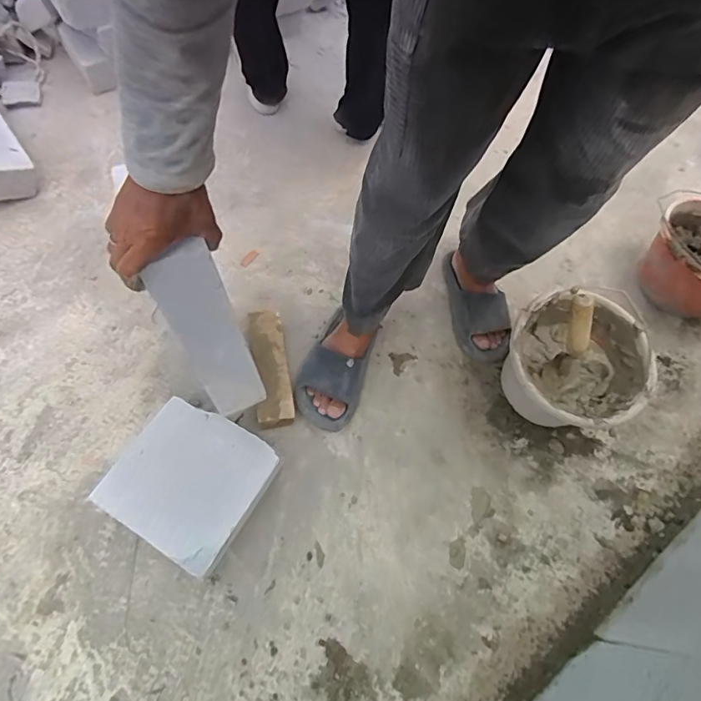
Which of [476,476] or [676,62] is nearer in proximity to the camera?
[676,62]

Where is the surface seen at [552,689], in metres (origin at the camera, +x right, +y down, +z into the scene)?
(0.273, 0.460, 0.697)

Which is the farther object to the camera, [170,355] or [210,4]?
[170,355]

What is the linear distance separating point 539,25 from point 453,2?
72 millimetres

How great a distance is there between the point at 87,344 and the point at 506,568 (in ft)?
2.69

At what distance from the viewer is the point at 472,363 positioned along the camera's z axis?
0.96 metres

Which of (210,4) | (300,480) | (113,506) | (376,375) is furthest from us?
(376,375)

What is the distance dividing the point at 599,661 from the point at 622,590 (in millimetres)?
176

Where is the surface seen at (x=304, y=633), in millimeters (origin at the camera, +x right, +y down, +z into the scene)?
(-69, 410, 726)

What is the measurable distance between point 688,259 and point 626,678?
74.3cm

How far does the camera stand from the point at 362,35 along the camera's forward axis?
0.99 m

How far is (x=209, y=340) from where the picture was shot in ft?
1.93

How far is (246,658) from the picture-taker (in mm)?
705

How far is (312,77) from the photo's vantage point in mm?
1271

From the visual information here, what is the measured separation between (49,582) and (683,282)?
1268 mm

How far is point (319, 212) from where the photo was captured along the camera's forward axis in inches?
42.61

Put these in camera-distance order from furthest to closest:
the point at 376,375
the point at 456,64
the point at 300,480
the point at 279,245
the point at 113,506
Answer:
the point at 279,245
the point at 376,375
the point at 300,480
the point at 113,506
the point at 456,64

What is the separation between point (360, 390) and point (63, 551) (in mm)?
524

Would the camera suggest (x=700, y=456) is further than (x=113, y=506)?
Yes

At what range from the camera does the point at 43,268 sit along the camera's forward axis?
91.3 cm

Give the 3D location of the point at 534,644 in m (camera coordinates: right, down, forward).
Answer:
(0.276, 0.440, 0.765)

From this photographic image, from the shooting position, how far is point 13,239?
3.039 feet

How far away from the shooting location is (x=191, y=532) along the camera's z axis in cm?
69.3
